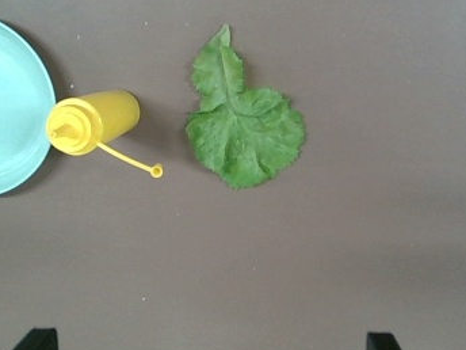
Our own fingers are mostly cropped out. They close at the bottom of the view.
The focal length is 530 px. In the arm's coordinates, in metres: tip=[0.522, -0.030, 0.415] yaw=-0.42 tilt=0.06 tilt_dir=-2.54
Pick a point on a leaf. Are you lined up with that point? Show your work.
Leaf: pixel (245, 133)
Spot straight below the gripper: (248, 146)
Gap right in the image ≈ -0.002 m
Gap up in the image ≈ 0.014 m
Image right, in the arm's axes = (cos(yaw), sin(yaw)) = (cos(-0.42), sin(-0.42)) = (0.913, -0.408)
Image up, in the arm's axes = (-sin(yaw), cos(yaw)) = (0.408, 0.913)
Move = gap right × image right + gap up × image up = -0.002 × (0.913, -0.408) + 0.014 × (0.408, 0.913) = (0.004, 0.014) m
New position = tip + move = (0.522, -0.030) + (0.004, 0.014) = (0.526, -0.016) m
Distance to move = √(0.004² + 0.014²) = 0.015 m
Lined up (within 0.02 m)? 0.015 < 0.02, so yes
